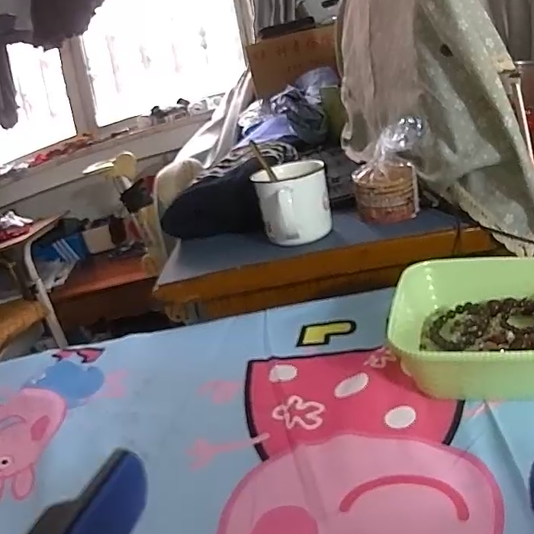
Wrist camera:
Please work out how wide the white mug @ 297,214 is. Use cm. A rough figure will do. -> 8
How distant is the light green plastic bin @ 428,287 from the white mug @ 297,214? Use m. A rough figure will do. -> 0.19
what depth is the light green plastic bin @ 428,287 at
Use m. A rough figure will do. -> 0.45
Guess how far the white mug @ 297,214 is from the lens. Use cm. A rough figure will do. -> 54
